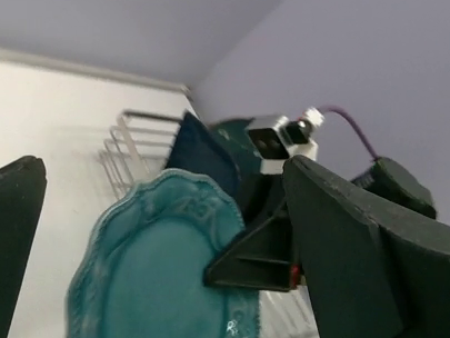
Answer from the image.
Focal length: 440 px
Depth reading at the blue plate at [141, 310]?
~0.269 m.
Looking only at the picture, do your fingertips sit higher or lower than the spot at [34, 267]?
Higher.
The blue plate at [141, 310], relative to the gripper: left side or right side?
Left.
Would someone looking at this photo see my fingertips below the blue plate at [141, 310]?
No.
